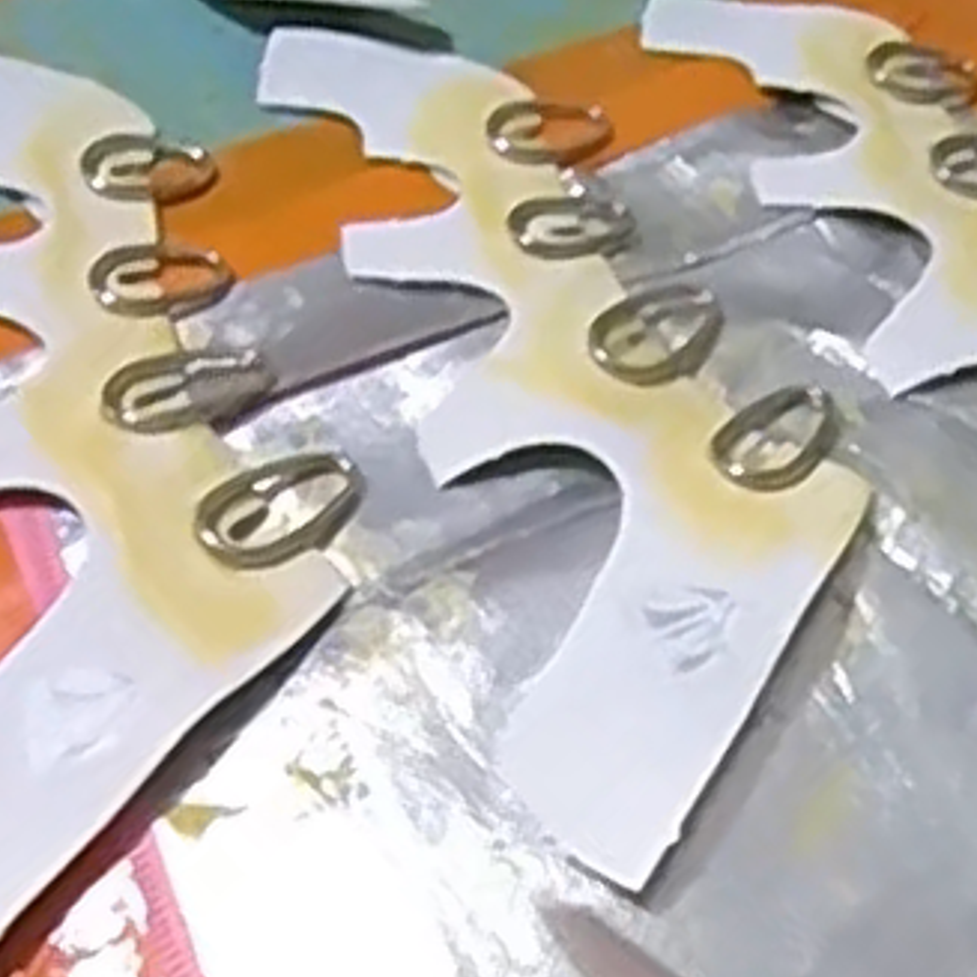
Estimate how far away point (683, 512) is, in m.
0.34
